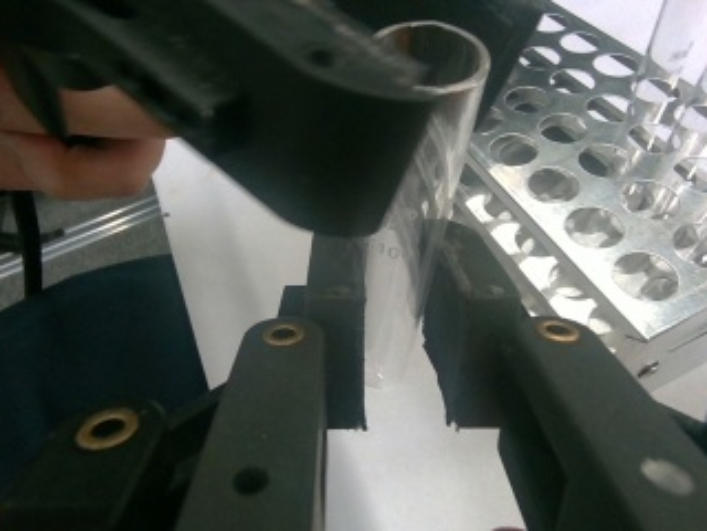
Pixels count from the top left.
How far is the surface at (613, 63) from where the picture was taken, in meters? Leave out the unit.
0.214

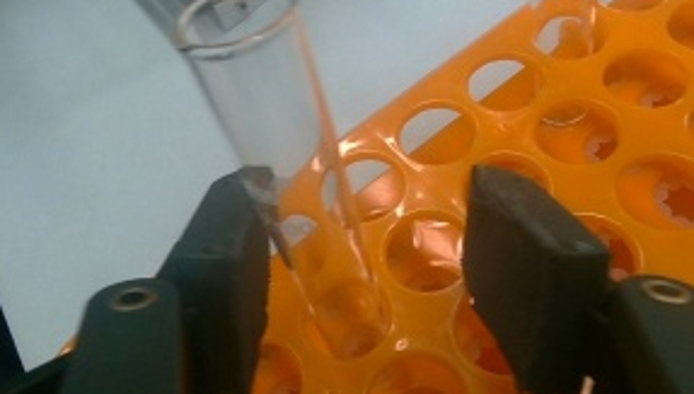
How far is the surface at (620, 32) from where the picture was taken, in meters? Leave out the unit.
0.135

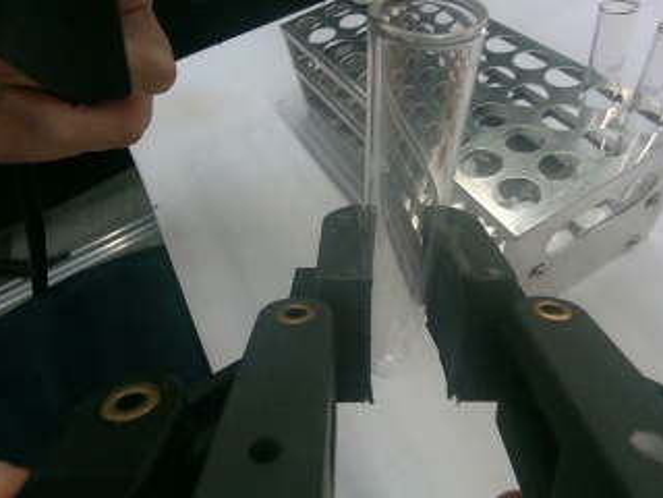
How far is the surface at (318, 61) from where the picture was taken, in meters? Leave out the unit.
0.282

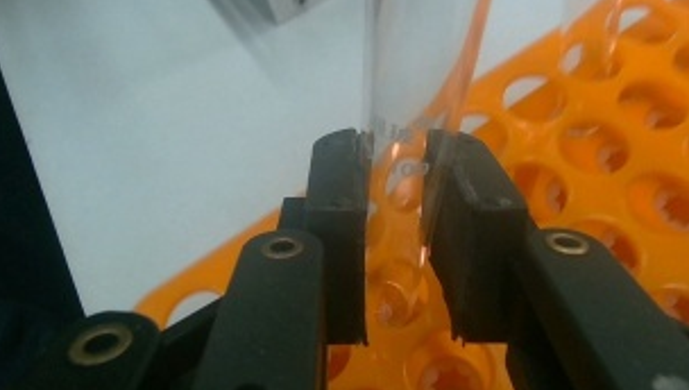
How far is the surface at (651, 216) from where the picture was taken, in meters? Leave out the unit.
0.119

